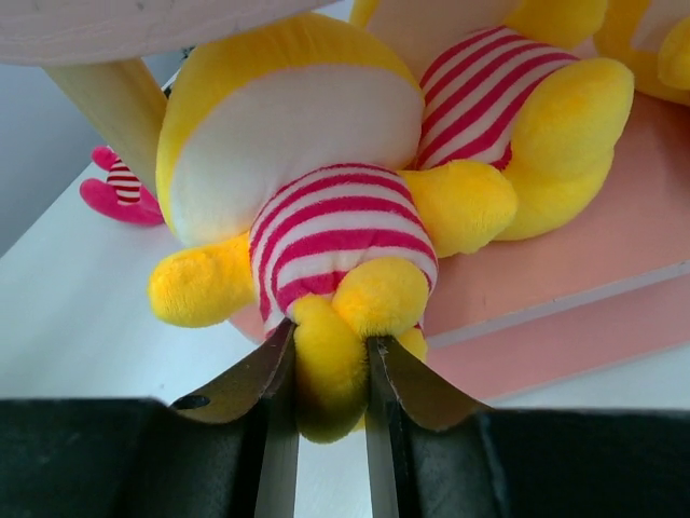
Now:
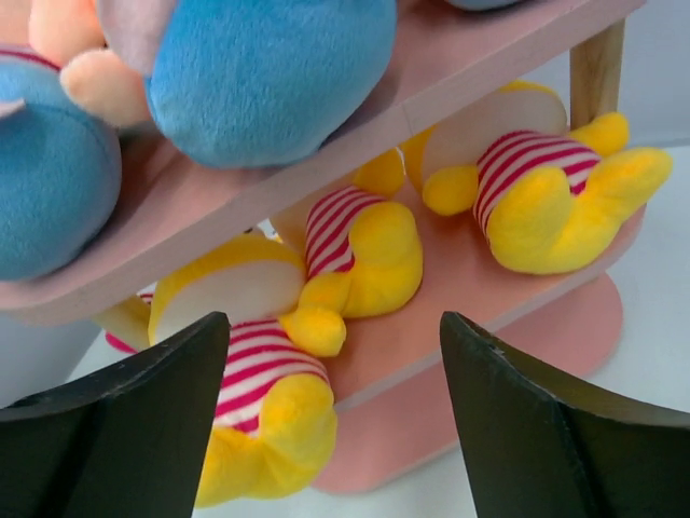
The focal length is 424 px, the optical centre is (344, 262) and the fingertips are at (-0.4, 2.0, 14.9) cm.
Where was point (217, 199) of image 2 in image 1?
out of view
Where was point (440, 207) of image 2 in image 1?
[686, 80]
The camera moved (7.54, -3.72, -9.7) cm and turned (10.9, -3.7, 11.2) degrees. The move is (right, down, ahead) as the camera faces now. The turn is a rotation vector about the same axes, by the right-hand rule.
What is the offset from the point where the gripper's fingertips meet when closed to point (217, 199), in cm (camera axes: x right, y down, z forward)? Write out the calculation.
Same point in image 1: out of view, so can't triangulate
Depth ≈ 16.6 cm
Right of the camera = (x - centre x) · depth / focal length = (217 - 344) · 16.6 / 424 = -5.0 cm
Down from the camera = (y - centre y) · depth / focal length = (199 - 262) · 16.6 / 424 = -2.5 cm
Offset = (right, down, depth) - fingertips = (-5.0, -2.5, 16.6) - (-0.4, 2.0, 14.9) = (-4.6, -4.5, 1.7) cm
If I closed now, would that point be between the fingertips? no
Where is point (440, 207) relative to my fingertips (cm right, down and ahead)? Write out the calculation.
Same point in image 1: (686, 80)
Lens distortion: small
Corrected for the turn = (686, 80) rotated by (-10.9, 3.7, -11.2) degrees = (671, 100)
Parallax in x = 671 - 440 = 231 px
Pixels from centre = 671 - 344 = 327 px
Depth = (focal length · move right - pixels from centre · move ahead) / parallax = (424 · 7.54 - 327 · (-9.7)) / 231 = (3196.96 - (-3171.9)) / 231 = 6368.86 / 231 = 27.6 cm
Right of the camera = (x - centre x) · depth / focal length = (440 - 344) · 27.6 / 424 = 6.2 cm
Down from the camera = (y - centre y) · depth / focal length = (207 - 262) · 27.6 / 424 = -3.6 cm
Offset = (right, down, depth) - fingertips = (6.2, -3.6, 27.6) - (-0.4, 2.0, 14.9) = (6.6, -5.6, 12.7) cm
If I closed now, would that point be between the fingertips? no
